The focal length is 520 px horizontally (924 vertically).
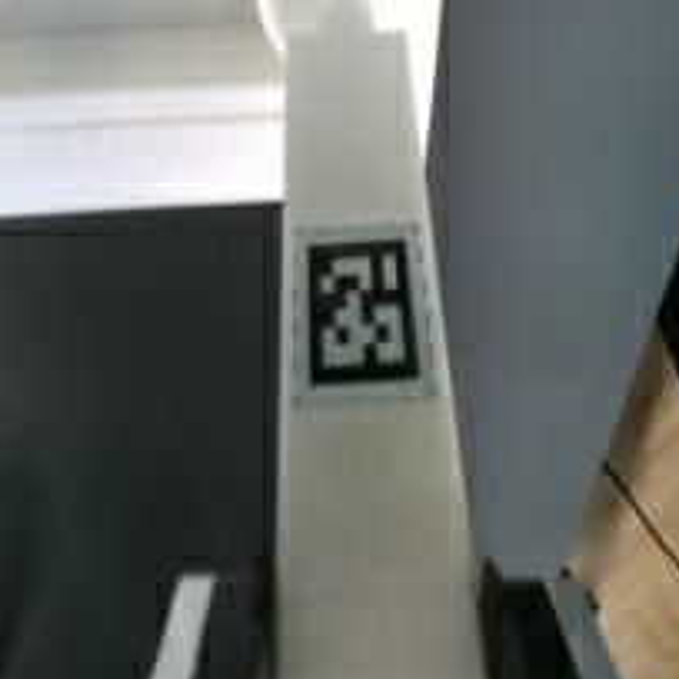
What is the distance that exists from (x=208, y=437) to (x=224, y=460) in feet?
0.049

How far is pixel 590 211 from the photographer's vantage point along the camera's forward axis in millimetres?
264

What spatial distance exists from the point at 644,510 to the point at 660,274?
6.724 ft

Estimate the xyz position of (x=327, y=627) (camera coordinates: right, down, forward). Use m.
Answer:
(-0.002, 0.024, 0.077)

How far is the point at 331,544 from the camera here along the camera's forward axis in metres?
0.081

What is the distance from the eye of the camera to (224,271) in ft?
0.847

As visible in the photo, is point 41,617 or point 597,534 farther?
point 597,534

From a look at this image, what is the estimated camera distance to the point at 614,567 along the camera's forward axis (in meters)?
2.161

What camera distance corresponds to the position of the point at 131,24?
20.1 centimetres

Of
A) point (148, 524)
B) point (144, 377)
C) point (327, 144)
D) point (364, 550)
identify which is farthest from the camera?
point (148, 524)

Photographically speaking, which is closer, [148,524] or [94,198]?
[94,198]

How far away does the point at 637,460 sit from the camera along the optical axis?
1.890m

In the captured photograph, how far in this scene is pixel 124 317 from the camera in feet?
0.867

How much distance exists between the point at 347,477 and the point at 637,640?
2.877 m

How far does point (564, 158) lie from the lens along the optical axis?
0.249 m

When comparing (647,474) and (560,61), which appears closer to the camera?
(560,61)

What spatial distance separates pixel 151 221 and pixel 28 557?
0.592 ft

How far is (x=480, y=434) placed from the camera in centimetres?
32.9

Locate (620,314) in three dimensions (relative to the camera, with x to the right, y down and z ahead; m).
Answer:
(0.160, -0.008, 0.298)

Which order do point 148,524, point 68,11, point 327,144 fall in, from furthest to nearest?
point 148,524 → point 68,11 → point 327,144

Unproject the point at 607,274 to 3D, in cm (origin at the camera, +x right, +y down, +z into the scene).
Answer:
(14.5, -2.0, 28.3)

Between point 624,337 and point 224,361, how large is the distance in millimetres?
230

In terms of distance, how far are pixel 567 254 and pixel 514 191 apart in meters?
0.043
